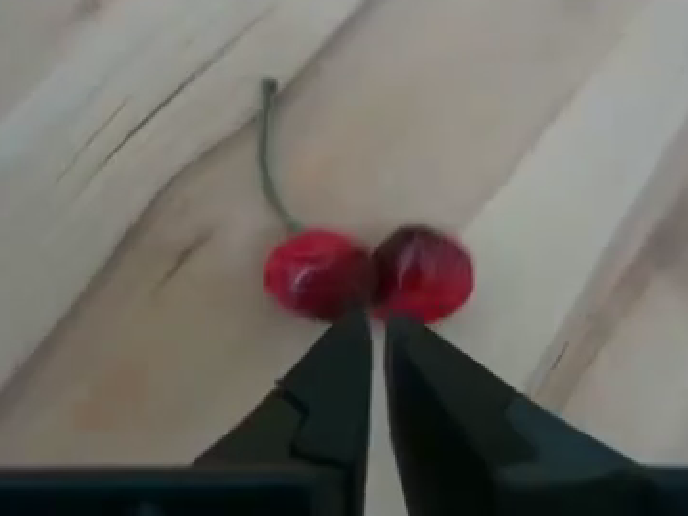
Work out how far the spot at (418, 338) is from the camera's viewpoint. Report lengths in meters. Format: JSON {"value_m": 0.094}
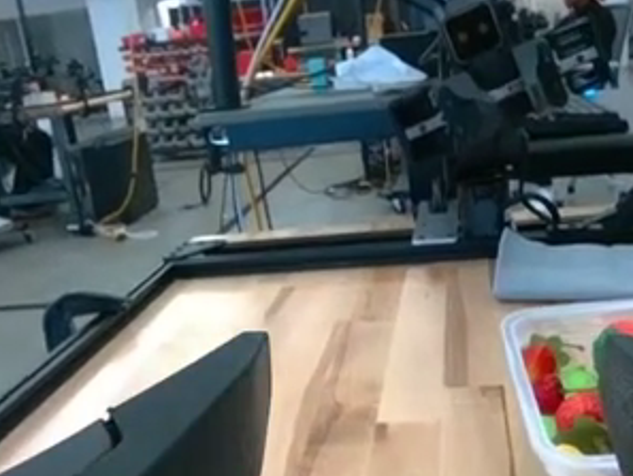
Work out how far the spot at (45, 229) is from the camera's viewpoint. Report lengths in meters. Format: JSON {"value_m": 3.911}
